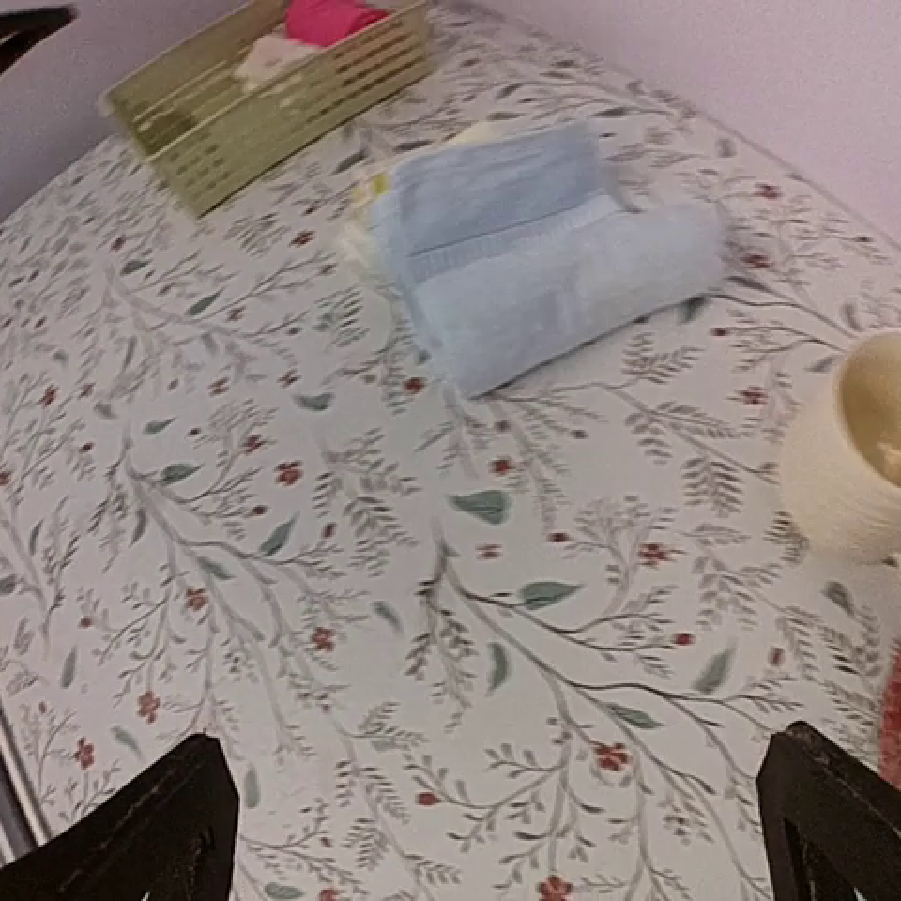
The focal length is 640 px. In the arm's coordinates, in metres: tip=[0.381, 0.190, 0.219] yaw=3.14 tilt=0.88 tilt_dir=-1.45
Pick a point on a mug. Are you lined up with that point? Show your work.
Mug: at (885, 451)
Spot straight below the gripper: (562, 736)
Offset right in the picture ≈ 0.190 m
Offset up in the picture ≈ 0.130 m
Picture right, in the arm's axes = (cos(yaw), sin(yaw)) = (cos(3.14), sin(3.14)) = (-1.000, 0.002)
Picture up, in the arm's axes = (-sin(yaw), cos(yaw)) = (-0.002, -1.000)
Move = offset right × picture right + offset up × picture up = 0.190 × (-1.000, 0.002) + 0.130 × (-0.002, -1.000) = (-0.190, -0.130) m
Target = tip + move = (0.381, 0.190) + (-0.190, -0.130) = (0.191, 0.060) m
Distance to move = √((-0.190)² + (-0.130)²) = 0.230 m
Lined up (within 0.02 m)? 0.230 ≥ 0.02, so no
